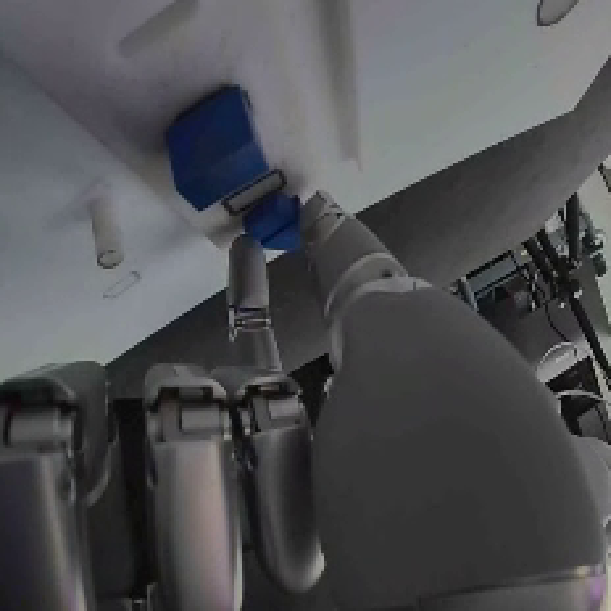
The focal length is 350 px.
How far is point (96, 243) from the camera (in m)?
0.095
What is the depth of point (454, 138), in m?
0.161
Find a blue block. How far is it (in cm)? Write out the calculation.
Position in the image: (217, 148)
Opposite edges: (192, 108), (237, 188)
Apparent size = √((237 - 192)² + (188 - 108)²) = 92 px
Physical size ≈ 2.0 cm
Distance = focal length × physical size / apparent size = 350 × 2.0 / 92 = 7.6 cm
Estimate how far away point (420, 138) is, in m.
0.146
